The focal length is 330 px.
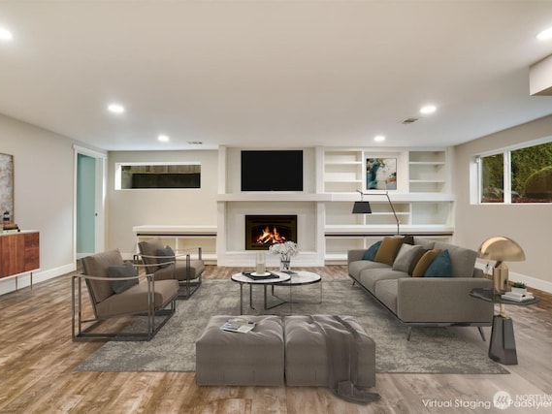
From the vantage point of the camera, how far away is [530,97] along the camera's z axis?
12.8 feet

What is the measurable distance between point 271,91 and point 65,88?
7.38 feet

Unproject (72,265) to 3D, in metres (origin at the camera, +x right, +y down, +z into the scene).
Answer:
(-3.91, 1.11, 6.19)

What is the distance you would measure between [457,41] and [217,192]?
5590 mm

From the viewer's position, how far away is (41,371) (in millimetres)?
2456

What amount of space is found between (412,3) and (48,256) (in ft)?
20.7

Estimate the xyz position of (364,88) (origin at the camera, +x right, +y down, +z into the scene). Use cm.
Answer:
(97, -130, 360)

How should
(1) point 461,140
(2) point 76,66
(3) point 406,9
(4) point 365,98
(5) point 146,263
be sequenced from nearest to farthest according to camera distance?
(3) point 406,9 < (2) point 76,66 < (4) point 365,98 < (5) point 146,263 < (1) point 461,140

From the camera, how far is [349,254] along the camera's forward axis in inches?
207

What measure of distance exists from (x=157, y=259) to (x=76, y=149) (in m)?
3.27

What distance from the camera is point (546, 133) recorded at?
481 cm

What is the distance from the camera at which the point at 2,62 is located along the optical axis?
289 centimetres

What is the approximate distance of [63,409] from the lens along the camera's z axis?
6.54ft

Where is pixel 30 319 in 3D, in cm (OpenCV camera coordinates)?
(-275, 126, 361)

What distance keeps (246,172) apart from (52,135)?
11.8 ft

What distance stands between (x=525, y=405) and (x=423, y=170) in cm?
610

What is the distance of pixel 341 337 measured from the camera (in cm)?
231

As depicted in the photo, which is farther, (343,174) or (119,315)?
(343,174)

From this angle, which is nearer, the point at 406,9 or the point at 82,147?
the point at 406,9

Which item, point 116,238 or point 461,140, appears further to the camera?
point 116,238

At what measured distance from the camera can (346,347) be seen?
7.46 ft

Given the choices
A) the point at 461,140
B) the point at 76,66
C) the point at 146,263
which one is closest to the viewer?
the point at 76,66

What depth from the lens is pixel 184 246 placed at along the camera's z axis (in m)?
7.47
